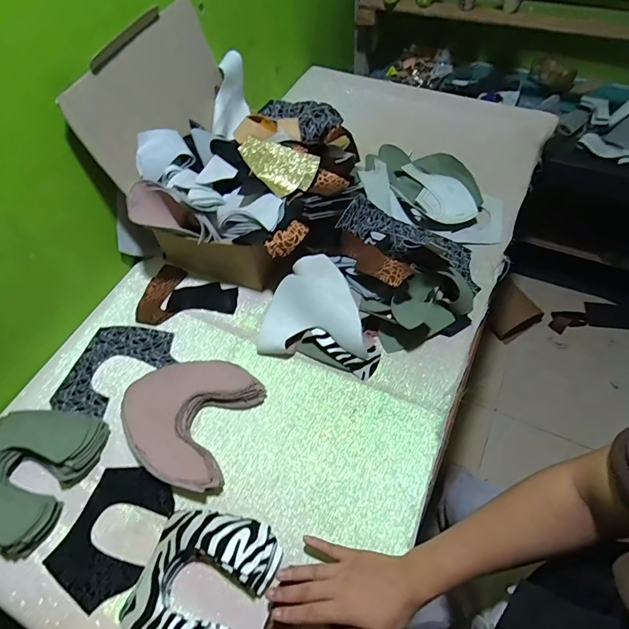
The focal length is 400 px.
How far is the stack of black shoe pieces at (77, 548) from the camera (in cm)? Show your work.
Edge pixels: (153, 476), (72, 597)
True size ≈ 18.3 cm
Apparent size = √((153 − 72)² + (597 − 476)²) = 146 px
Depth = focal length × true size / apparent size = 400 × 18.3 / 146 = 50.1 cm
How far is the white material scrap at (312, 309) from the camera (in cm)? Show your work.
Edge pixels: (256, 342), (368, 342)
True size ≈ 17.4 cm
Apparent size = 368 − 256 = 112 px
Depth = focal length × true size / apparent size = 400 × 17.4 / 112 = 62.1 cm
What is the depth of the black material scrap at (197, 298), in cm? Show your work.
Edge pixels: (169, 298), (237, 299)
True size ≈ 11.9 cm
Apparent size = √((237 − 169)² + (299 − 298)²) = 68 px
Depth = focal length × true size / apparent size = 400 × 11.9 / 68 = 70.0 cm
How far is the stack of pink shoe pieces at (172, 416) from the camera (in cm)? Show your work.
Edge pixels: (122, 400), (264, 399)
True size ≈ 20.3 cm
Apparent size = √((264 − 122)² + (400 − 399)²) = 142 px
Depth = focal length × true size / apparent size = 400 × 20.3 / 142 = 57.2 cm
